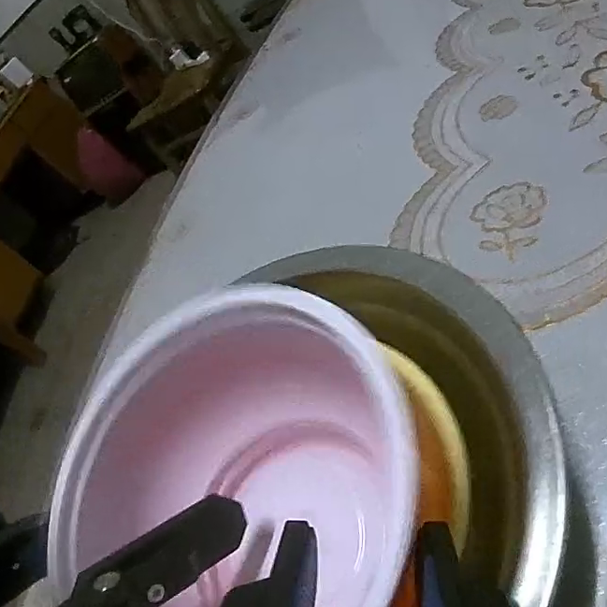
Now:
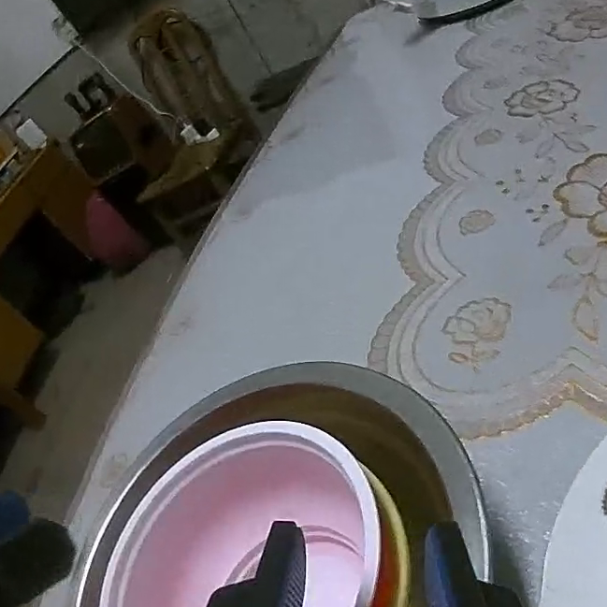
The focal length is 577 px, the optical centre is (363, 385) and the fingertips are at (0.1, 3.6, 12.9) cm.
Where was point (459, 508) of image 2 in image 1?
[523, 402]
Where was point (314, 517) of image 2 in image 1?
[317, 409]
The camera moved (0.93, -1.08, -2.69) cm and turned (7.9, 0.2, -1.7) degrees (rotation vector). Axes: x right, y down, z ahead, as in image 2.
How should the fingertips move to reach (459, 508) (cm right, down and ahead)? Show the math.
In image 1: (523, 402)
Lens distortion: small
Corrected for the turn = (523, 402) rotated by (-7.9, -0.2, 1.7) degrees = (521, 487)
Parallax in x = 521 - 459 = 62 px
Pixels from centre = 521 - 363 = 158 px
Depth = (focal length * move right - pixels from centre * move ahead) / parallax = (577 * 0.93 - 158 * (-2.69)) / 62 = (536.61 - (-425.02)) / 62 = 961.63 / 62 = 15.5 cm
Right of the camera = (x - centre x) * depth / focal length = (459 - 363) * 15.5 / 577 = 2.6 cm
Down from the camera = (y - centre y) * depth / focal length = (508 - 385) * 15.5 / 577 = 3.3 cm
From the fingertips = (right, down, depth) - fingertips = (2.6, 3.3, 15.5) - (0.1, 3.6, 12.9) = (2.5, -0.3, 2.6) cm
Between the fingers? no
